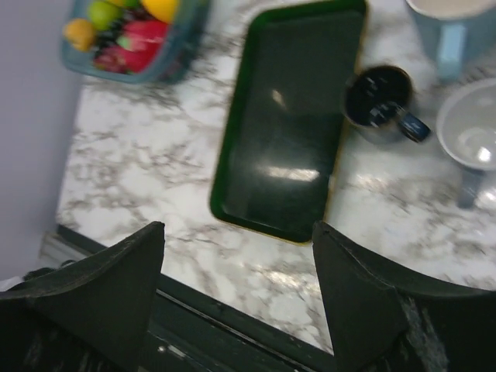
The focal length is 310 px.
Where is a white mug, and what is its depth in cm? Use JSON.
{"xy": [466, 123], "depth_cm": 28.8}
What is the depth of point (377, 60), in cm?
36.6
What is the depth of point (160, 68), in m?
0.475
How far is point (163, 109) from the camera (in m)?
0.569
